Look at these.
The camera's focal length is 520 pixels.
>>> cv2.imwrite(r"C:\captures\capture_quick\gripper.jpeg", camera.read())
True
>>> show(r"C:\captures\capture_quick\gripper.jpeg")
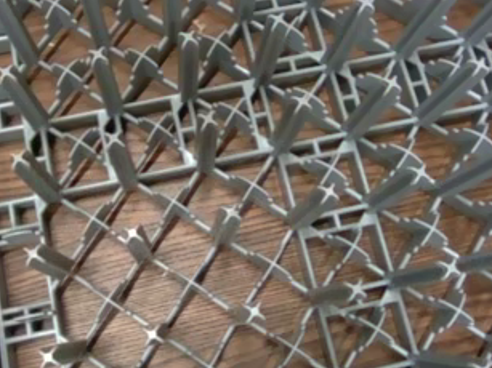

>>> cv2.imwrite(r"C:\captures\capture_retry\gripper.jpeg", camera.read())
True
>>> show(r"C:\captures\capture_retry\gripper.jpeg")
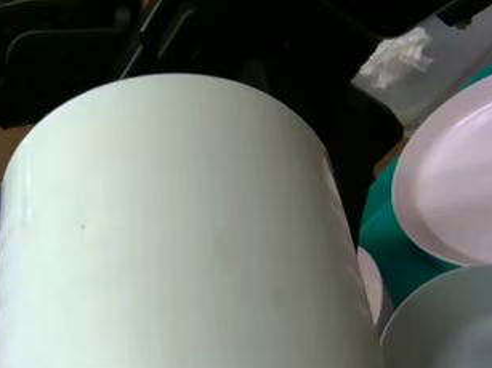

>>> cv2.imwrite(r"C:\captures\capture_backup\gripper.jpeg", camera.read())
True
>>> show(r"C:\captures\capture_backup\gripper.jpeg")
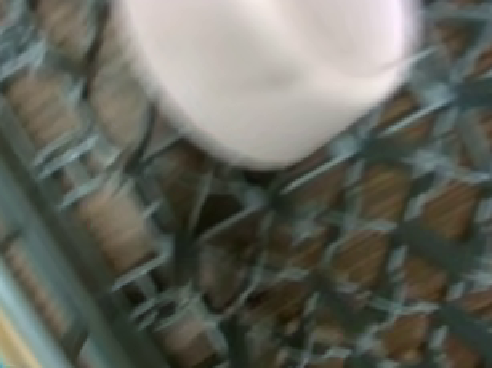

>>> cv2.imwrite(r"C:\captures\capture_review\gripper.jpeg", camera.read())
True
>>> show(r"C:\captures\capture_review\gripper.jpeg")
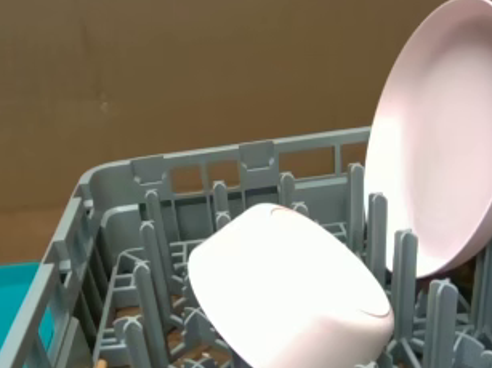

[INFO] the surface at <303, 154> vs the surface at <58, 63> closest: the surface at <303, 154>
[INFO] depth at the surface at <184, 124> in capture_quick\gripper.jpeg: 15 in
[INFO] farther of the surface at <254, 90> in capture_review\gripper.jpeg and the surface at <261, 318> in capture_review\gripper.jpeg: the surface at <254, 90> in capture_review\gripper.jpeg
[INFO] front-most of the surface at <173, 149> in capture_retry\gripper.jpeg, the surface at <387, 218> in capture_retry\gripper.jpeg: the surface at <173, 149> in capture_retry\gripper.jpeg
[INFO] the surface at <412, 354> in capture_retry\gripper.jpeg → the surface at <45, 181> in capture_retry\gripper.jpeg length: 12 in
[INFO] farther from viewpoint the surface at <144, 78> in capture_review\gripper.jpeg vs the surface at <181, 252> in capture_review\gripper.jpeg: the surface at <144, 78> in capture_review\gripper.jpeg
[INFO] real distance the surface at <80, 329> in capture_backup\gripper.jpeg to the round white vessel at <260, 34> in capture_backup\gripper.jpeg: 6 in
